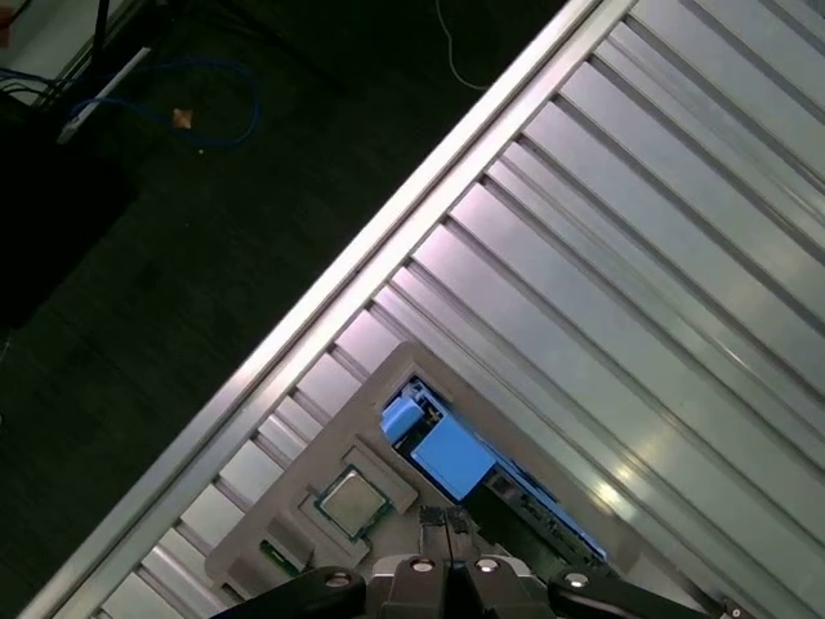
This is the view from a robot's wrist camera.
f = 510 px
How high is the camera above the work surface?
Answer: 35.2 cm
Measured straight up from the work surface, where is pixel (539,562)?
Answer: 15.4 cm
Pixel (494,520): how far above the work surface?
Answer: 15.4 cm
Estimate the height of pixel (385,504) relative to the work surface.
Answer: 1.8 cm
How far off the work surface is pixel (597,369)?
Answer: 0.0 cm
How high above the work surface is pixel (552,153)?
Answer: 0.0 cm
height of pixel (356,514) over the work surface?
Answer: 2.0 cm
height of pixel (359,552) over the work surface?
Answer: 1.8 cm
